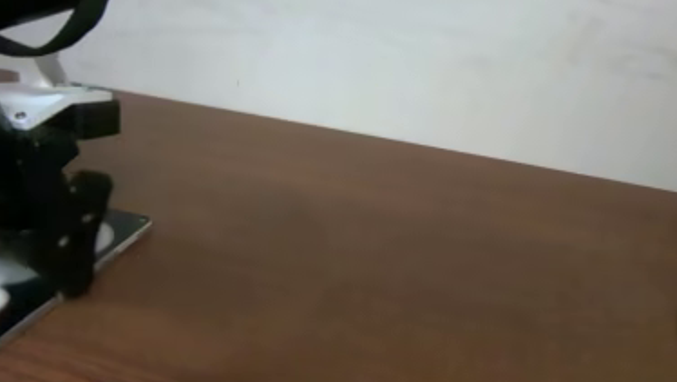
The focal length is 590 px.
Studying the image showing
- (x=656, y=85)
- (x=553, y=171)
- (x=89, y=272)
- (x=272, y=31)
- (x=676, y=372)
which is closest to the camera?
(x=676, y=372)

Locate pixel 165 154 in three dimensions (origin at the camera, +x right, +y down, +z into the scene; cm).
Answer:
(-16.1, -3.4, 59.2)

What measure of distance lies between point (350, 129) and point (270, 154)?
106mm

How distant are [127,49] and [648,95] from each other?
572 mm

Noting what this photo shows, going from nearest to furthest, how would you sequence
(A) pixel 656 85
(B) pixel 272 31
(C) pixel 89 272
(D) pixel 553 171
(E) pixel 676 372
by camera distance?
(E) pixel 676 372 → (C) pixel 89 272 → (A) pixel 656 85 → (D) pixel 553 171 → (B) pixel 272 31

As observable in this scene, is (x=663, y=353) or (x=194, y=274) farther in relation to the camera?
(x=194, y=274)

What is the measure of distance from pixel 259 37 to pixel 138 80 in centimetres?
17.2

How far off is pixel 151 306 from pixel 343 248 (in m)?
0.139

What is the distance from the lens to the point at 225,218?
1.603 ft

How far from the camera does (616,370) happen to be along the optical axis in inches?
13.16

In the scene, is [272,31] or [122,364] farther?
[272,31]

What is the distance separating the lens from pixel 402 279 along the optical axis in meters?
0.414

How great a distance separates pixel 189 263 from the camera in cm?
43.1

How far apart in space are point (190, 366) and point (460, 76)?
1.280 ft

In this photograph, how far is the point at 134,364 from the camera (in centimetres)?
34.2

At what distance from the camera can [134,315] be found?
381mm

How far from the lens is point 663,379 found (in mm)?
327

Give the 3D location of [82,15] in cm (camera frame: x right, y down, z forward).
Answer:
(-13.0, -9.0, 32.8)

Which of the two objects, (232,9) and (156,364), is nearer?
(156,364)

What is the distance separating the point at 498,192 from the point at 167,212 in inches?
11.44

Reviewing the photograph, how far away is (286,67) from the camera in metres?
0.658

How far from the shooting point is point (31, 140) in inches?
13.50

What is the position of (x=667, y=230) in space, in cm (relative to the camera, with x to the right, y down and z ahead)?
(29.4, 3.5, 48.8)
